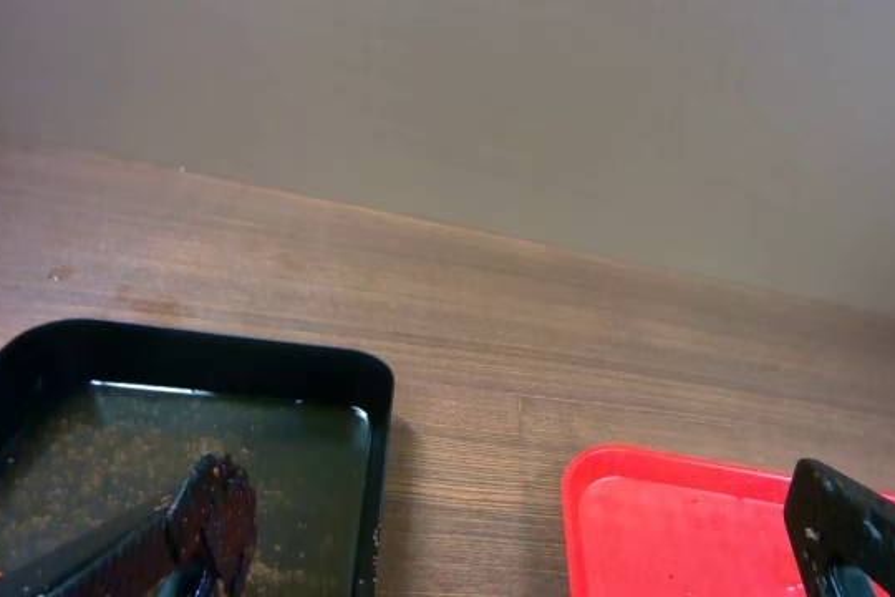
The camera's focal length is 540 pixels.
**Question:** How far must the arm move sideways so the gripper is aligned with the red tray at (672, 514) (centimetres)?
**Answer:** 9.2 centimetres right, roughly.

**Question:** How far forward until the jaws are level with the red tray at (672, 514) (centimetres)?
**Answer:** Something like 16.2 centimetres.

